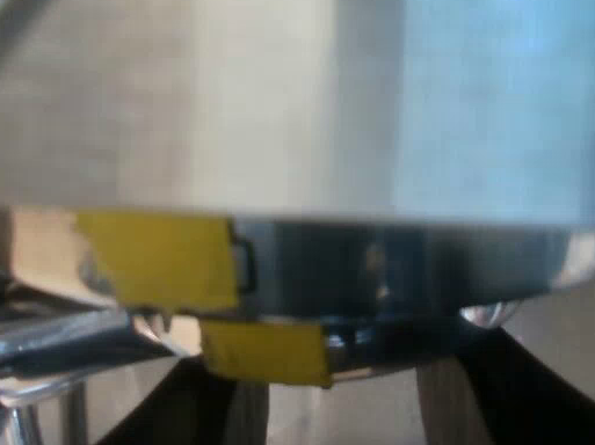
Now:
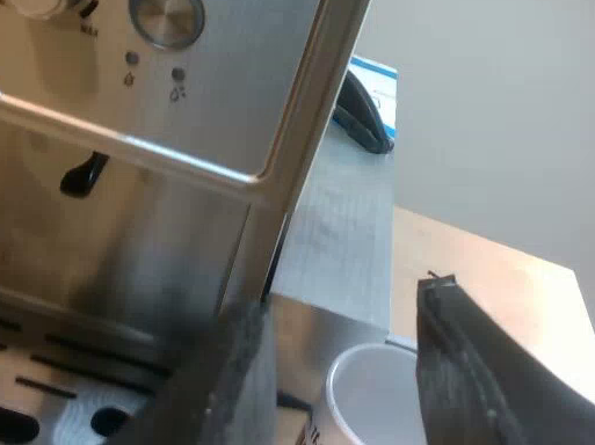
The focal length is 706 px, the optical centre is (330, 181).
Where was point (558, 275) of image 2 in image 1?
out of view
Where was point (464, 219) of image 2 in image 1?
out of view
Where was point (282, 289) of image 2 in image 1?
out of view
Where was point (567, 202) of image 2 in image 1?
out of view
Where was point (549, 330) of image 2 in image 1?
out of view
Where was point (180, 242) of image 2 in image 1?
out of view
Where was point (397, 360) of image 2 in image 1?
out of view
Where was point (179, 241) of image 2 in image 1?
out of view
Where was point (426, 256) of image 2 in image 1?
out of view
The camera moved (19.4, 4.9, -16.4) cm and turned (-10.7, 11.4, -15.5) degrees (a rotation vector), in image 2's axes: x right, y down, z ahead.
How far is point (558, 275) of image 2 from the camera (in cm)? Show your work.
In image 1: out of view, so can't triangulate
Depth by eye ≈ 71.8 cm
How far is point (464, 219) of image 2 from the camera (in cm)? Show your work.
In image 1: out of view, so can't triangulate
Depth by eye ≈ 110.2 cm
